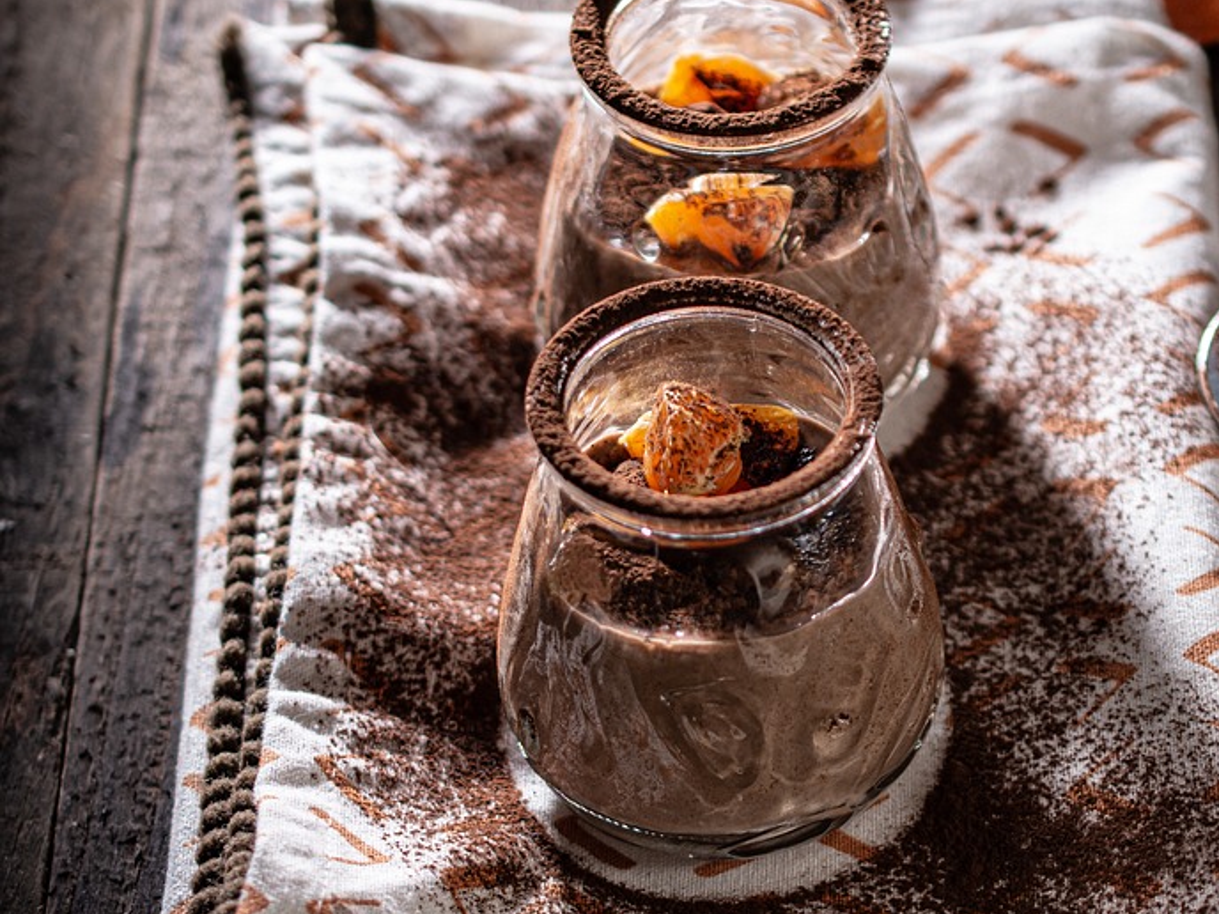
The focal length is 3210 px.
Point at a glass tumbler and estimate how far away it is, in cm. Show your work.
Pixel: (718, 583)
Endpoints: (690, 278), (732, 851)
Apparent size = √((732 - 690)² + (851 - 278)²) = 575 px
True size ≈ 9.2 cm
Distance = focal length × true size / apparent size = 3210 × 9.2 / 575 = 51.4 cm
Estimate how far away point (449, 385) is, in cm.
61.3
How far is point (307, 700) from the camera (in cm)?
55.9
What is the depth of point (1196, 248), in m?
0.633
